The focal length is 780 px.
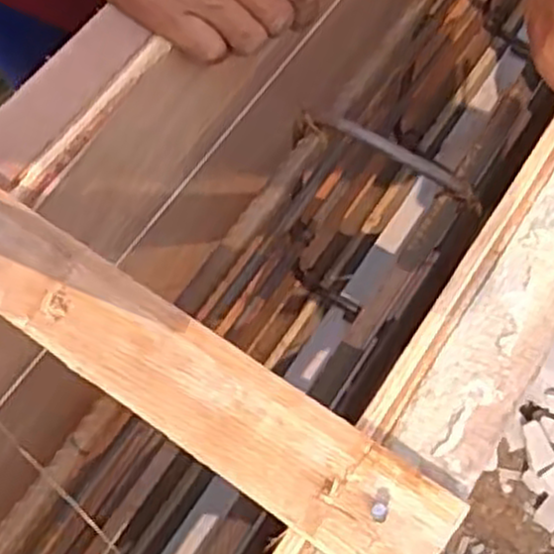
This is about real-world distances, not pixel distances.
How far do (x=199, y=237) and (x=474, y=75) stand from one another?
0.351m

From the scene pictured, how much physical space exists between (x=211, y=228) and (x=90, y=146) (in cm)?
18.4

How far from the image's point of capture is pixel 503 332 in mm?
310

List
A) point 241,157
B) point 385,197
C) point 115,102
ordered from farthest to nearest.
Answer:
point 385,197, point 241,157, point 115,102

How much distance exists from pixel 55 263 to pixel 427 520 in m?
0.177

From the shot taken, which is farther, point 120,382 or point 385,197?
point 385,197

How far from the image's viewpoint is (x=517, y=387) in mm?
300

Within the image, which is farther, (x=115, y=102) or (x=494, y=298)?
(x=115, y=102)

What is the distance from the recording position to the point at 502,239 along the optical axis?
0.327 m

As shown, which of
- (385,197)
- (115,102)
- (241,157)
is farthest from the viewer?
(385,197)

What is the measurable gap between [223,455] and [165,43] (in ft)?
0.694

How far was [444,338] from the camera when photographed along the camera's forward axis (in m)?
0.312

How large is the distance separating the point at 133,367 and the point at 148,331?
0.015 metres

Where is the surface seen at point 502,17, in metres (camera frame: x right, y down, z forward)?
(0.214, -0.246, 0.720)

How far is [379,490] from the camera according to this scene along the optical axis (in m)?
0.278

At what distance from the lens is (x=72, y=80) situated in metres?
0.383

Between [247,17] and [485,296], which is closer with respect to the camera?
[485,296]

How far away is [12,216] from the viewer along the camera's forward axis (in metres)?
0.338

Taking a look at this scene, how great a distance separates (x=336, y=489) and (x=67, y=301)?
0.129 m

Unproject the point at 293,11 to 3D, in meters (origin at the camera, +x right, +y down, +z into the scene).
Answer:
(0.009, -0.138, 0.404)

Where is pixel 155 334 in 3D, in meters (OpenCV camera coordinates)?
(-0.047, 0.022, 0.309)

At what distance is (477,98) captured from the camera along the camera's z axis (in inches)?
27.84

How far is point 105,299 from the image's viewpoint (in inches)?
12.47
